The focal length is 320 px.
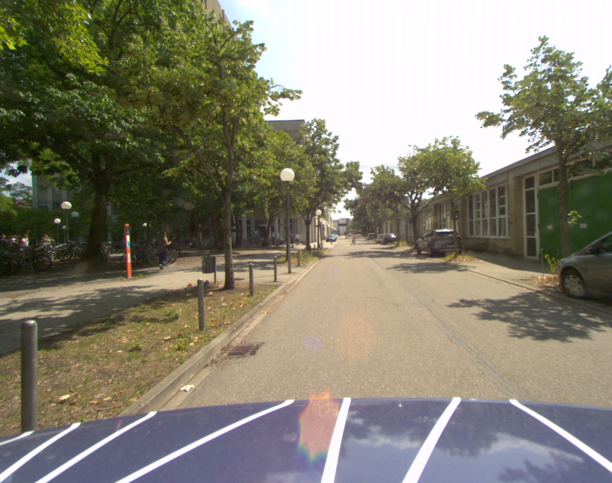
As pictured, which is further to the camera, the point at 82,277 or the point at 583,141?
the point at 82,277

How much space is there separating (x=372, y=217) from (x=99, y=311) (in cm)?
5640

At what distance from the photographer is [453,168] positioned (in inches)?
553

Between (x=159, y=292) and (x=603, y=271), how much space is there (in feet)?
34.0

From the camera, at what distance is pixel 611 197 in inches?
384

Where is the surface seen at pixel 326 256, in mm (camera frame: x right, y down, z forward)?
(1732, 1137, 24184)

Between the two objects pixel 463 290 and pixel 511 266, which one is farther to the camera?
pixel 511 266

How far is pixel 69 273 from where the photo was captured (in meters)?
15.2

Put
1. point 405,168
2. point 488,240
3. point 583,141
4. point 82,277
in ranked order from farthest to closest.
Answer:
point 405,168
point 488,240
point 82,277
point 583,141

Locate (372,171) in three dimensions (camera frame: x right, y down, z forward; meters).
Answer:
(5.90, -6.01, 27.18)

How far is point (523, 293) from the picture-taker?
7.77m

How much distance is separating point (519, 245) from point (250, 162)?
13.9m

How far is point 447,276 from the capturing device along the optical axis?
446 inches

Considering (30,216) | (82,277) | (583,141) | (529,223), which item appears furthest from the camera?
(30,216)

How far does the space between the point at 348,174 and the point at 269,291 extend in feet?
55.8

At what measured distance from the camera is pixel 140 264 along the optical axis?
1782 centimetres

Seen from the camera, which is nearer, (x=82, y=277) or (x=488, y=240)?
(x=82, y=277)

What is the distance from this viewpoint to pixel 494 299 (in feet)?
23.9

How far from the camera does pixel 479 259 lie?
54.1 feet

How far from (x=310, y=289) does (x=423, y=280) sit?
3.97m

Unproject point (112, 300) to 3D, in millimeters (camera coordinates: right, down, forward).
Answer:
(-4518, 1407, 8500)

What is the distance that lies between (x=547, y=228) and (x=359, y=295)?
10787mm

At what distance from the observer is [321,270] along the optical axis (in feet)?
48.6
